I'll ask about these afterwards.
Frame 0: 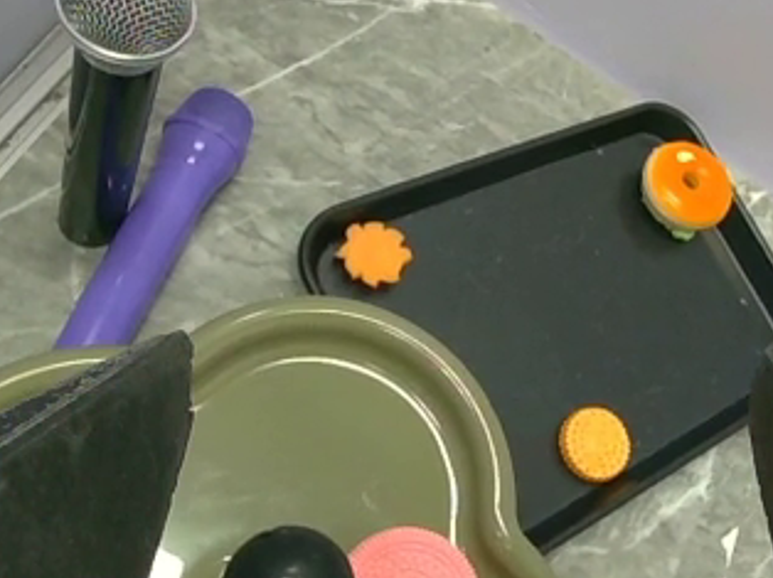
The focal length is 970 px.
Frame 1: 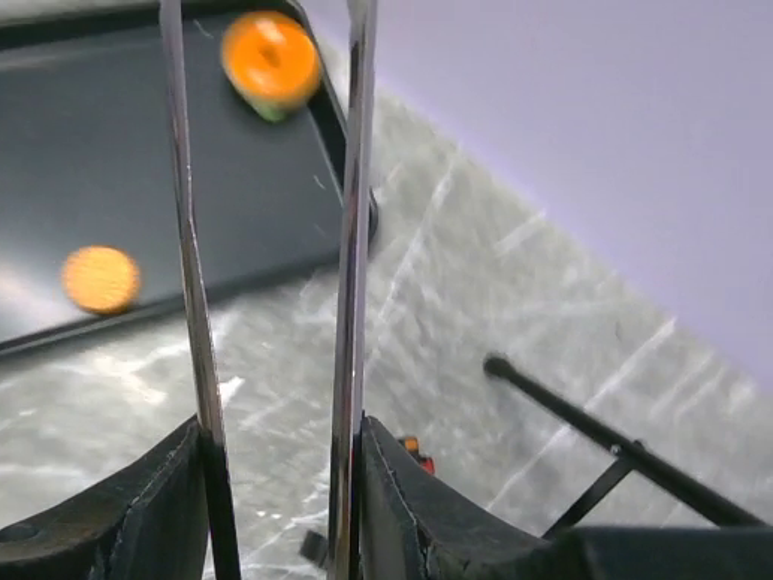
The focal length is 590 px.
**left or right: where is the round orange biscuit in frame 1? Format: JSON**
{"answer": "left"}

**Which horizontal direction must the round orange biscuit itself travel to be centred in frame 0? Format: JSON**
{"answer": "left"}

